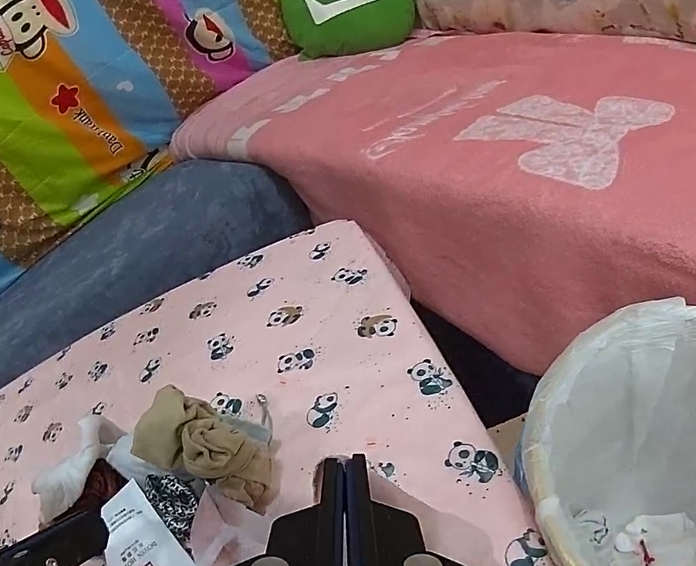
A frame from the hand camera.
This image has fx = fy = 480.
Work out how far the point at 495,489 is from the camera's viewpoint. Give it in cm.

The point at 495,489 sits about 26 centimeters away.

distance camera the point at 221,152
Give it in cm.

Maybe 93 centimeters.

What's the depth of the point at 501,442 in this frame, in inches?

The depth is 21 inches.

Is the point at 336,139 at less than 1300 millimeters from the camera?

yes

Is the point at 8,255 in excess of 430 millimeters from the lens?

yes

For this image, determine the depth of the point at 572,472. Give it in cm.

37 centimeters, roughly.

